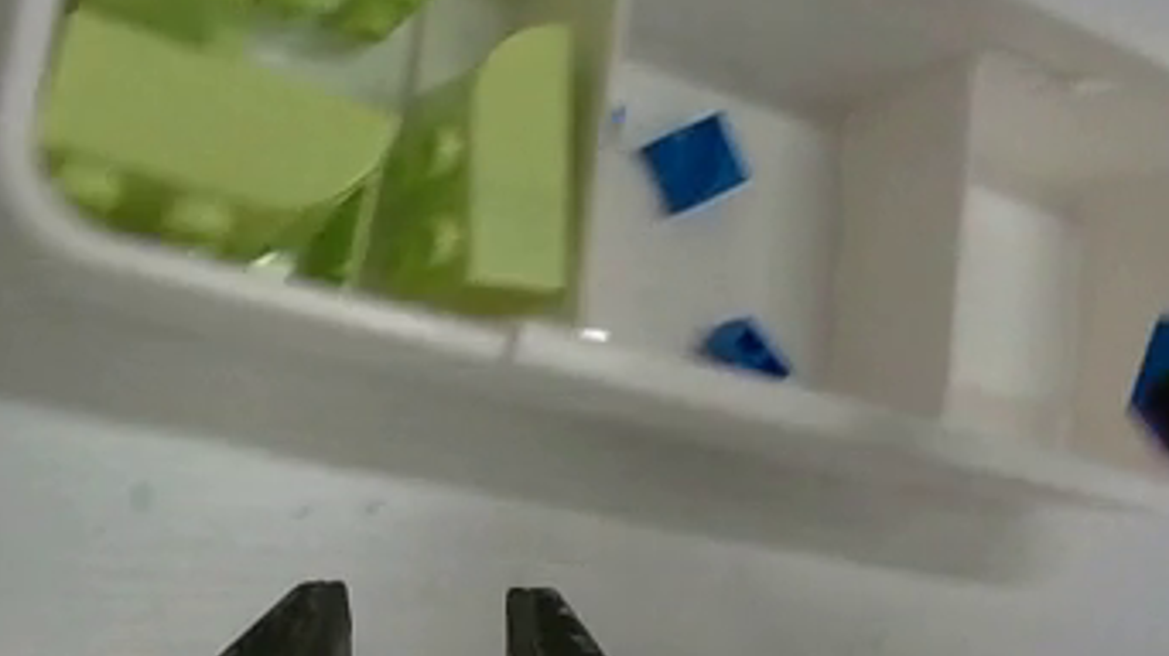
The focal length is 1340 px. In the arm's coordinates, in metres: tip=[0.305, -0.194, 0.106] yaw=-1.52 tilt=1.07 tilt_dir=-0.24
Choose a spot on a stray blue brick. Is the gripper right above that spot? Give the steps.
Stray blue brick: pixel (699, 162)
Spot straight below the gripper: (204, 620)
Offset right in the image ≈ 0.100 m
Offset up in the image ≈ 0.095 m
Image right, in the arm's axes = (cos(yaw), sin(yaw)) = (cos(-1.52), sin(-1.52)) = (0.051, -0.999)
Image up, in the arm's axes = (-sin(yaw), cos(yaw)) = (0.999, 0.051)
Move = offset right × image right + offset up × image up = 0.100 × (0.051, -0.999) + 0.095 × (0.999, 0.051) = (0.100, -0.095) m
New position = tip + move = (0.305, -0.194) + (0.100, -0.095) = (0.405, -0.289) m
Distance to move = √(0.100² + (-0.095)²) = 0.138 m
Lined up (within 0.02 m)? 0.138 ≥ 0.02, so no
